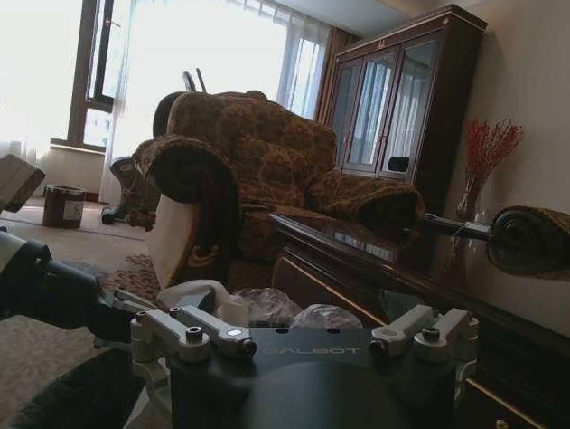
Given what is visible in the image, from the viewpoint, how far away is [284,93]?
378.7cm

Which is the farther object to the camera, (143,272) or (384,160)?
(384,160)

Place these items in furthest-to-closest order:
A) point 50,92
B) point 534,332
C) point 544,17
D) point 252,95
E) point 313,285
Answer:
point 50,92 → point 544,17 → point 252,95 → point 313,285 → point 534,332

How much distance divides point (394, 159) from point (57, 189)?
2423mm

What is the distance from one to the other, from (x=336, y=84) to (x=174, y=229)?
2.91 meters

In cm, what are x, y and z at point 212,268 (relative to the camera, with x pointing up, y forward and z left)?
(-19.1, 124.9, 25.5)

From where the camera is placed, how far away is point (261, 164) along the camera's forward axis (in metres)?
1.72

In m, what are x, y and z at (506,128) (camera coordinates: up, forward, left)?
(0.594, 2.419, -1.523)

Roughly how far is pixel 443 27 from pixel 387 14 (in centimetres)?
85.3

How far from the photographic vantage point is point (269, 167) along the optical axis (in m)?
1.73

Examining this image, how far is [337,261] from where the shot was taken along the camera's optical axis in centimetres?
65.2

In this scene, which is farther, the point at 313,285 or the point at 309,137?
the point at 309,137

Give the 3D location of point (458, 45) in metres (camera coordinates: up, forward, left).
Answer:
(1.240, 2.586, -1.276)

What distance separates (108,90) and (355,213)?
2747 millimetres

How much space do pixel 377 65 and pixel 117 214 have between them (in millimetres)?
2521

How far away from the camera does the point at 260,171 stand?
1.71 metres

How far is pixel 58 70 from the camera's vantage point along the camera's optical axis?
296.9cm

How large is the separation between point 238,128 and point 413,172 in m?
1.51

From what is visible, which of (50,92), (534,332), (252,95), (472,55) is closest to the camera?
(534,332)

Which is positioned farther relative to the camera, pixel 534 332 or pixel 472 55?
pixel 472 55

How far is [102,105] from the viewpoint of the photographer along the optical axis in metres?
3.22

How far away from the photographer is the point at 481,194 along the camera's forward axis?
8.349 feet

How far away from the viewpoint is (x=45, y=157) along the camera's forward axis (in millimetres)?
3042
